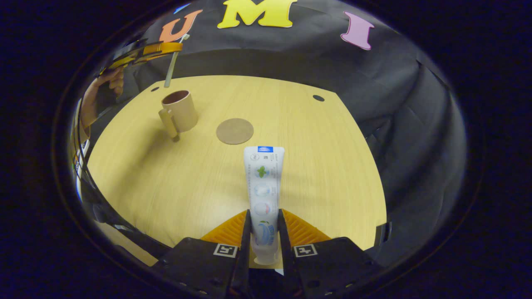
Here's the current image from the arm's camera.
> For someone being photographed and looking back at this camera, is the brown cup on their right or left?
Right.
> Is the x-value of the white toothpaste tube larger than that of the brown cup in the image?
Yes.
> Moving at the same steady speed straight from the camera, which could the gripper reach last, the brown cup or the white toothpaste tube?
The brown cup.
> If you slide a sheet of paper up over the printed photo from its bottom edge, which of the brown cup or the white toothpaste tube gets hidden first?
The white toothpaste tube.
> Would the white toothpaste tube need a longer hook than the brown cup to pull it in to the camera?
No.
> Scanning the photo from top to bottom, which of the white toothpaste tube or the brown cup would you reach first?
The brown cup.
